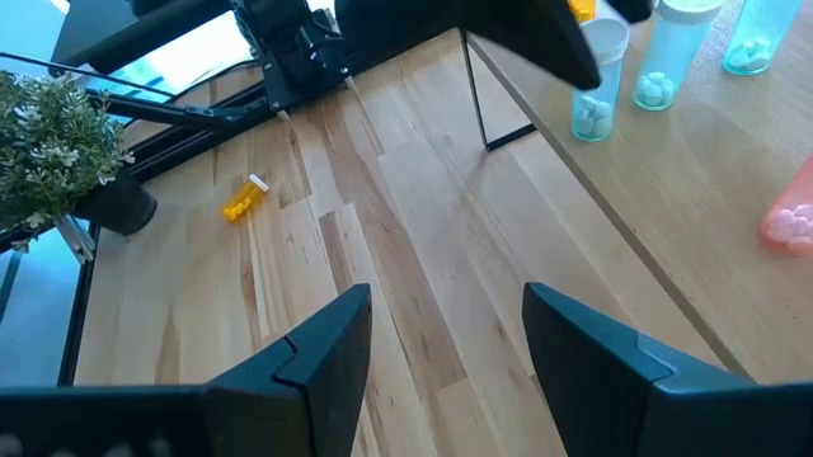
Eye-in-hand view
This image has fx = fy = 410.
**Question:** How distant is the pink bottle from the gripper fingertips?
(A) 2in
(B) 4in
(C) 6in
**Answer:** C

